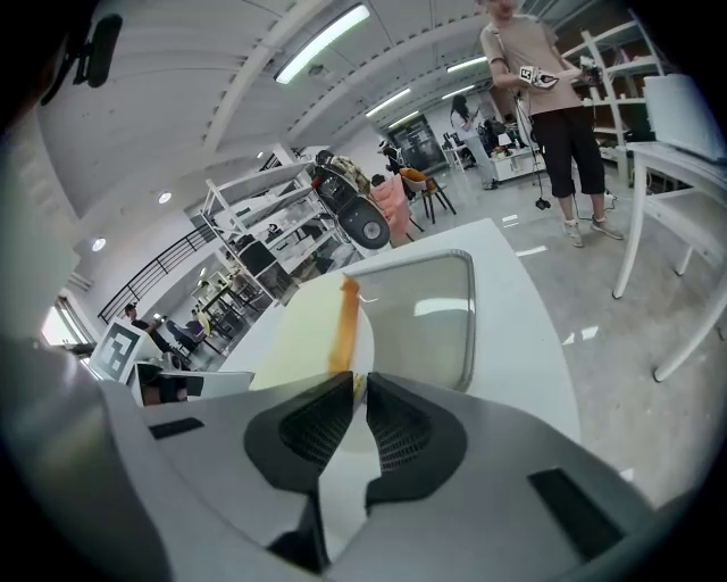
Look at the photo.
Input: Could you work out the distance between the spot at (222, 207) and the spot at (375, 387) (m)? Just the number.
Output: 2.674
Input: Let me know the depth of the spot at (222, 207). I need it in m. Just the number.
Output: 1.724
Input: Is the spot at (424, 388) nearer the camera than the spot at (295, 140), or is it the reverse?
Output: spot at (424, 388)
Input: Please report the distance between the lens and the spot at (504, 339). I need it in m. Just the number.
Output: 0.131
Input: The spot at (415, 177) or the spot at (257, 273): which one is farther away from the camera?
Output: spot at (415, 177)
